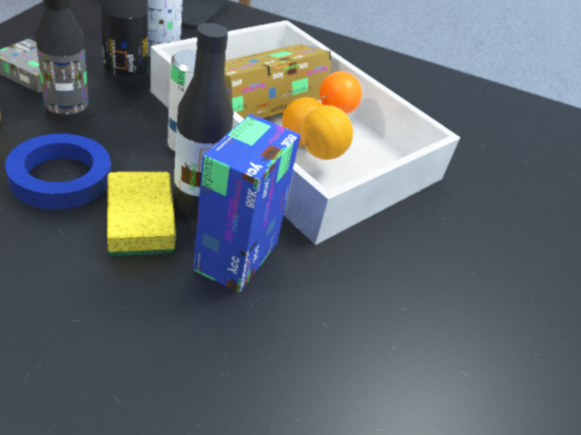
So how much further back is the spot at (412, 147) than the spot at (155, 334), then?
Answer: From the viewpoint, the spot at (412, 147) is farther than the spot at (155, 334) by approximately 28.4 cm.
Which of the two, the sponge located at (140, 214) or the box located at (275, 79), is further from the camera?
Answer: From the camera's viewpoint, the farther of the sponge located at (140, 214) and the box located at (275, 79) is the box.
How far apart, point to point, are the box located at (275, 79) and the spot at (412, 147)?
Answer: The direct distance between the box located at (275, 79) and the spot at (412, 147) works out to 22.8 cm.
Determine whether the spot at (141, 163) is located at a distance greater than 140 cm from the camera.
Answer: no
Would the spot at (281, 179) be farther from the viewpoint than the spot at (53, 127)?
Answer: no
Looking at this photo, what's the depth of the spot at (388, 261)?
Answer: The spot at (388, 261) sits 69.8 cm from the camera.
